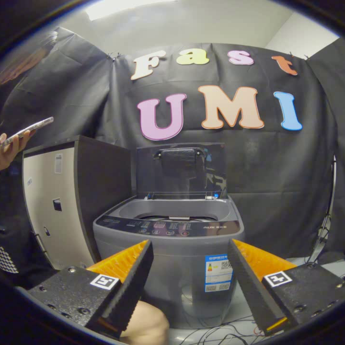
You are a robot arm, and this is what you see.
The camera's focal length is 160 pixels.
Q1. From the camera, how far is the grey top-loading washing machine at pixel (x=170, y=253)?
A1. 10.1 inches.

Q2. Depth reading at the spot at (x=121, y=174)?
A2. 21.5 inches from the camera.

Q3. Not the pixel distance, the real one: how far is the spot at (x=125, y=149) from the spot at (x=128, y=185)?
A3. 6.3 inches

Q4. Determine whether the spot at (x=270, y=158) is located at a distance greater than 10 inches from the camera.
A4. Yes

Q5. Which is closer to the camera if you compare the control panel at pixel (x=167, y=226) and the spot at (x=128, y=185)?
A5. Closer: the control panel at pixel (x=167, y=226)

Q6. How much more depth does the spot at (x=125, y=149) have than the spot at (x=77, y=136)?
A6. 8.8 inches behind.

